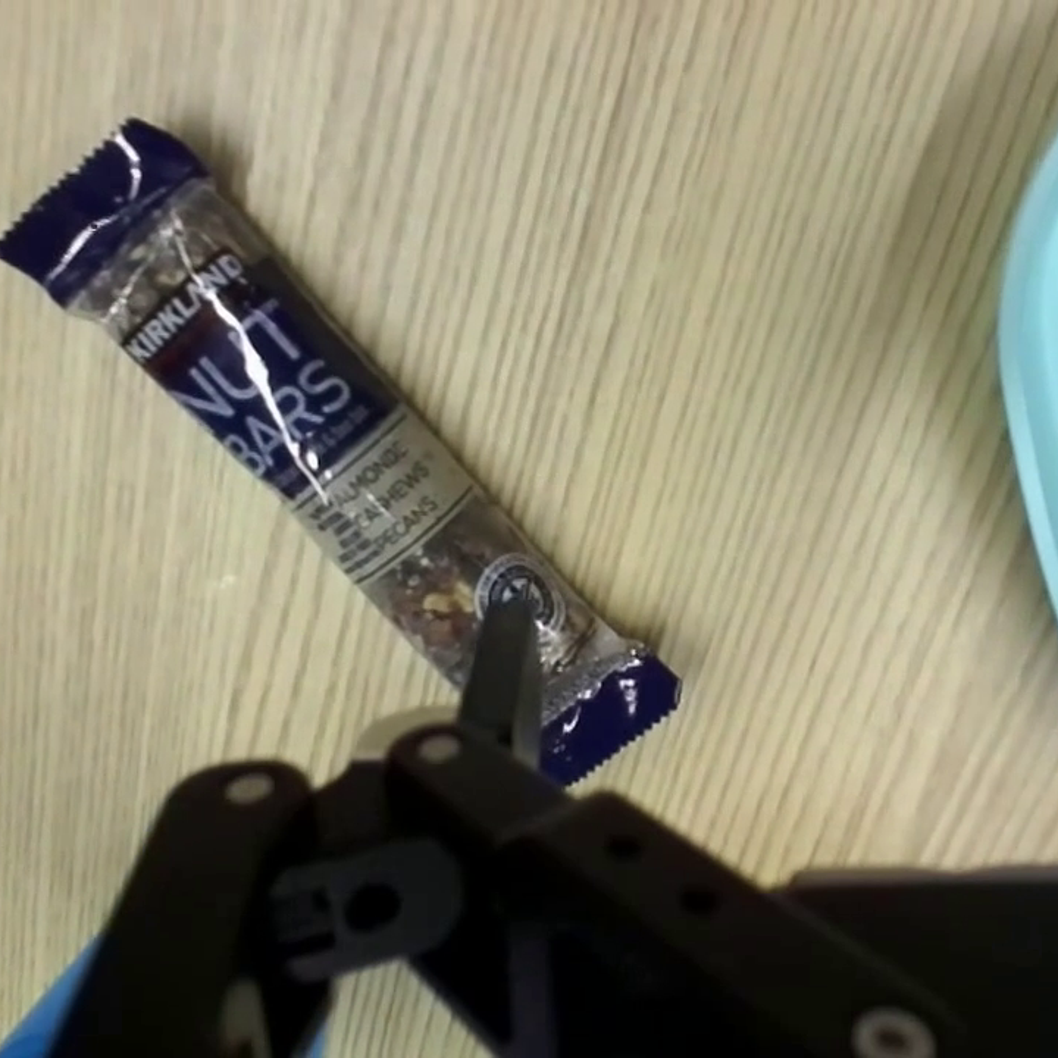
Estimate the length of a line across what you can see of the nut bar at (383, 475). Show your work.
Real size ≈ 16.5 cm
Endpoints: (64, 177), (651, 725)
Apparent size = sqrt((651 - 64)^2 + (725 - 177)^2) = 803 px
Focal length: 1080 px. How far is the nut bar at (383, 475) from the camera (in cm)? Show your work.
Depth = focal length * real size / apparent size = 1080 * 16.5 / 803 = 22.2 cm
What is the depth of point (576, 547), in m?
0.249
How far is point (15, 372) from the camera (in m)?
0.244
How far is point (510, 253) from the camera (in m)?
0.228
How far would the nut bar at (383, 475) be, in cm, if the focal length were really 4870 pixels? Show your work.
Depth = focal length * real size / apparent size = 4870 * 16.5 / 803 = 100.1 cm
